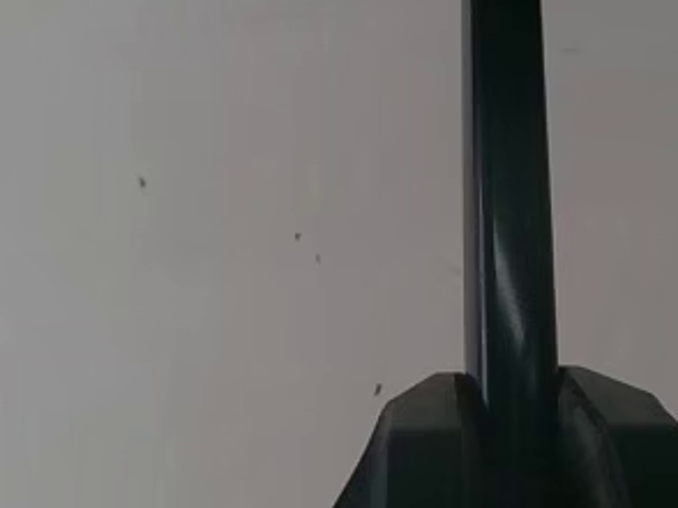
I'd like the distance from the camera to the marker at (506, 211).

Somewhere near 9.6 cm.

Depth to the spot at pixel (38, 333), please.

About 19.2 cm.

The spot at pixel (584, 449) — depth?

It's roughly 7.6 cm from the lens.

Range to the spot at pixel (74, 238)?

That's 20.4 cm.

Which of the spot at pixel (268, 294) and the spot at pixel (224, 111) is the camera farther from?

The farther one is the spot at pixel (224, 111).

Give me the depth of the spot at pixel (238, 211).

I'd say 19.2 cm.

